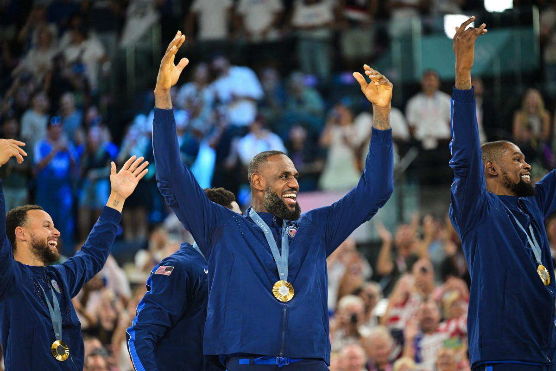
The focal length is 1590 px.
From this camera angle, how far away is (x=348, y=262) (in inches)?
631

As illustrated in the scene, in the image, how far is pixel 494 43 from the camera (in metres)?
18.0

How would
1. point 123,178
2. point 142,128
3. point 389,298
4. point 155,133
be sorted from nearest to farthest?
1. point 155,133
2. point 123,178
3. point 389,298
4. point 142,128

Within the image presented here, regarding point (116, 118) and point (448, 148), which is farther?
point (116, 118)

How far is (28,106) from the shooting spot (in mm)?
20359

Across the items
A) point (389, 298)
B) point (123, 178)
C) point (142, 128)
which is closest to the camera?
point (123, 178)

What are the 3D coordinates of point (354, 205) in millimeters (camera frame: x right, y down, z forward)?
(347, 92, 7254)

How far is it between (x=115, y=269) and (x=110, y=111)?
4694 millimetres

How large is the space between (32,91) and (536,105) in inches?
278

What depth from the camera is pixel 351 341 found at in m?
13.6

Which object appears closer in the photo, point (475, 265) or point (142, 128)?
point (475, 265)

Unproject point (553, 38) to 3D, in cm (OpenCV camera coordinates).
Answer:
(313, -167, 1808)

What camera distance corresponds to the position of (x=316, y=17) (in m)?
21.3

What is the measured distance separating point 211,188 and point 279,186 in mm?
1359

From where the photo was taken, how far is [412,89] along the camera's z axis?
1862 cm

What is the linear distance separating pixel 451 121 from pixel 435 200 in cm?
994

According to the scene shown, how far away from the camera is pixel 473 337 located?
7.17m

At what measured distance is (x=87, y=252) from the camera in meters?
8.63

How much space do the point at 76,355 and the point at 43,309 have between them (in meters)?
0.30

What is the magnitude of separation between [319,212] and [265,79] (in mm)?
13676

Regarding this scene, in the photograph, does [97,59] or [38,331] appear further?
[97,59]

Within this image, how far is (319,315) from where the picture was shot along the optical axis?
21.9ft

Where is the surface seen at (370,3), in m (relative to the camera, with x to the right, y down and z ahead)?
(1.21, -2.38, 20.91)
